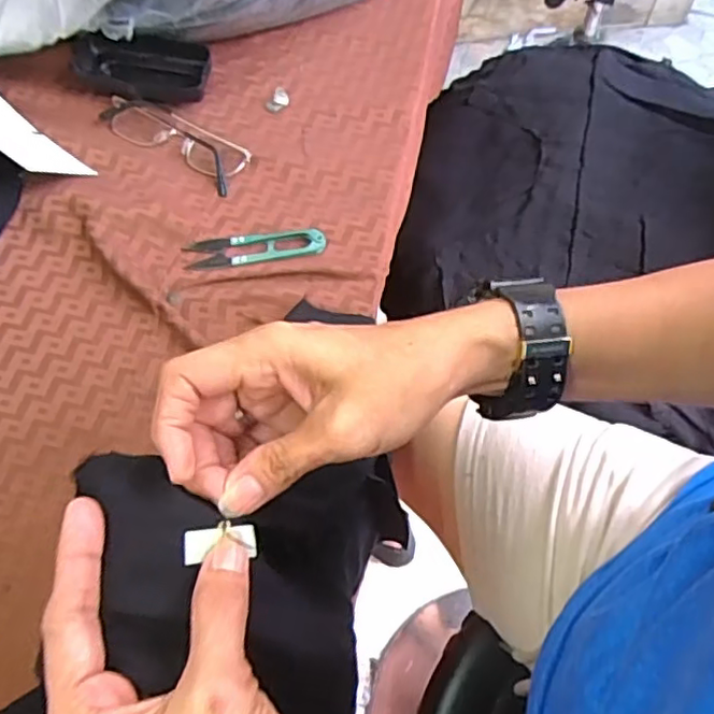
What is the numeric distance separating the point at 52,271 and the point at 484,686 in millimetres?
458

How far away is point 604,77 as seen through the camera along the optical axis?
687mm

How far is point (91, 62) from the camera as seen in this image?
0.561m

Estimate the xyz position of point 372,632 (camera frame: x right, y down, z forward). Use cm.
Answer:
(2.3, 40.3, 96.9)

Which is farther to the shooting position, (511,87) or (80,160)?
(511,87)

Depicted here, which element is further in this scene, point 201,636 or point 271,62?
point 271,62

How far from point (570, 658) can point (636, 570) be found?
2.71 inches

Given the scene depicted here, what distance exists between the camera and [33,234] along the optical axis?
0.492m

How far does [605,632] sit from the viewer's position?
394mm

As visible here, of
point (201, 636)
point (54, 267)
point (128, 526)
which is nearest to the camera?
point (201, 636)

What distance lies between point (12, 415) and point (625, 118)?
0.613m

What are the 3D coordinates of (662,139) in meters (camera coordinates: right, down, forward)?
(0.302, -0.215, 0.655)

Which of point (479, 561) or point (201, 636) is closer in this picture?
point (201, 636)

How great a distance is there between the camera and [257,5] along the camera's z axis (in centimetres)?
52.7

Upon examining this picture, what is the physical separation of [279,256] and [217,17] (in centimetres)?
20.0

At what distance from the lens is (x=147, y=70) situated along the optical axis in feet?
1.851

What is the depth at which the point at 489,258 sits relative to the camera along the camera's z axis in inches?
23.83

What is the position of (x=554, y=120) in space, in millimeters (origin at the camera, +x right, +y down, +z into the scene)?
(197, -236, 663)

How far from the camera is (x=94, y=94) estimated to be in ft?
1.821

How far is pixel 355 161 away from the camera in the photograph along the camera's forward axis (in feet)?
1.726

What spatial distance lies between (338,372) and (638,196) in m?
0.474

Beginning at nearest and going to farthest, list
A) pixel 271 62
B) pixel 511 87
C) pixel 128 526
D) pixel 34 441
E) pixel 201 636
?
pixel 201 636 < pixel 128 526 < pixel 34 441 < pixel 271 62 < pixel 511 87

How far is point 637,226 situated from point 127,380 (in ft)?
1.523
